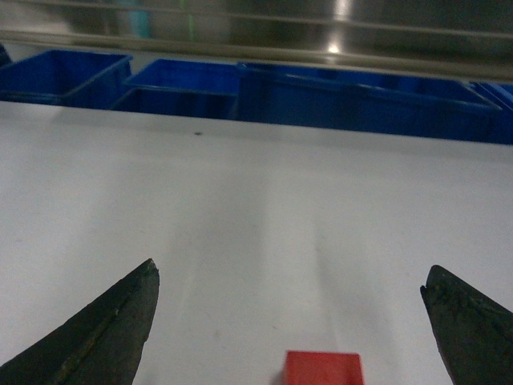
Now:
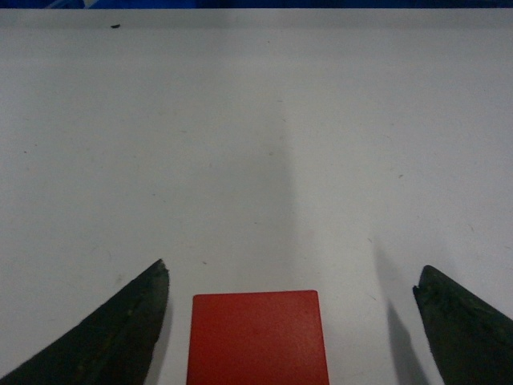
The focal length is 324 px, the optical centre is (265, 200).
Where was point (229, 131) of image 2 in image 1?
[286, 228]
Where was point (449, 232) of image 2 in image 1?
hidden
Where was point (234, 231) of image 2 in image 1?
[294, 305]
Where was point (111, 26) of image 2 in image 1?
[195, 133]
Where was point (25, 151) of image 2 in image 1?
[144, 231]
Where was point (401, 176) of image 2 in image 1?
[407, 273]
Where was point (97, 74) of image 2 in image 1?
[188, 172]
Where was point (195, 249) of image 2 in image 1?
[268, 315]
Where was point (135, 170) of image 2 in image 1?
[223, 253]
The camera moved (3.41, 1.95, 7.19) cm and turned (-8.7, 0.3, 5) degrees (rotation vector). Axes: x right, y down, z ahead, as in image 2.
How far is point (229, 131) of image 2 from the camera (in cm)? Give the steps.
Same point in image 1: (286, 228)
Lens distortion: small
Corrected for the turn = (286, 228) rotated by (8.7, -0.3, -5) degrees = (284, 177)
Shift in x = 284 − 229 = 55 px
Pixels from centre = 284 − 265 = 19 px
Depth = (focal length × move right − pixels from centre × move ahead) ÷ shift = (324 × 3.41 − 19 × 7.19) ÷ 55 = (1104.84 − 136.61) ÷ 55 = 968.23 ÷ 55 = 17.6 cm
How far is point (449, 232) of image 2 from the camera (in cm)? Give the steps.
Same point in image 1: hidden, so can't triangulate
Depth ≈ 13.6 cm
